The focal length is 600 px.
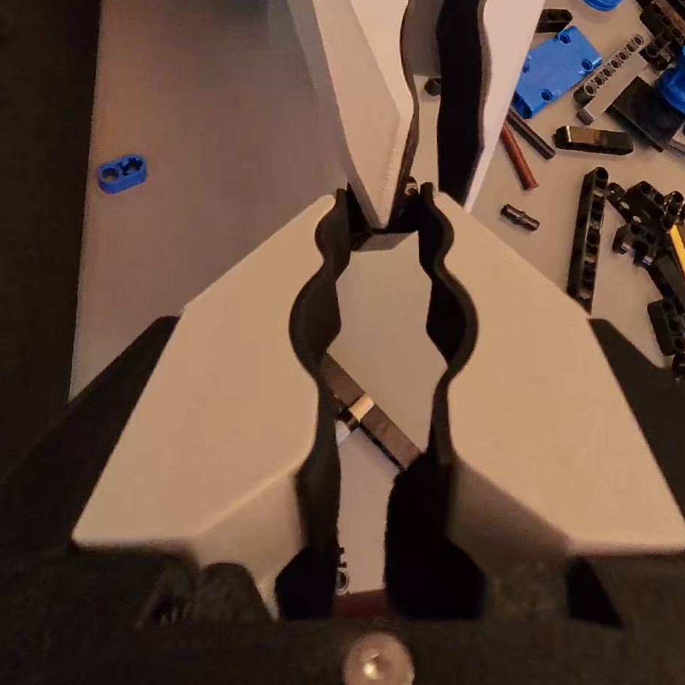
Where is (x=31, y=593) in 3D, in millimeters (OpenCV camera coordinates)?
(-30, 23, 65)

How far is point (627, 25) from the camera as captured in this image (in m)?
0.274

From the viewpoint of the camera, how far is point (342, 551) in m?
0.196

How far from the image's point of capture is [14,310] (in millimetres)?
167

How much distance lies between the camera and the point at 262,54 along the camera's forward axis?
0.217 m

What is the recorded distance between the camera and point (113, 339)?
189 millimetres

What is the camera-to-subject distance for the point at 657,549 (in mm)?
65

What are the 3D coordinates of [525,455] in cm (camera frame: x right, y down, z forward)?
(2.3, 1.3, 7.4)

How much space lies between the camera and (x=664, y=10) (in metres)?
0.272

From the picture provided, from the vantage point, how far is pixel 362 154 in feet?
0.411

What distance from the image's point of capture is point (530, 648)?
0.054 m
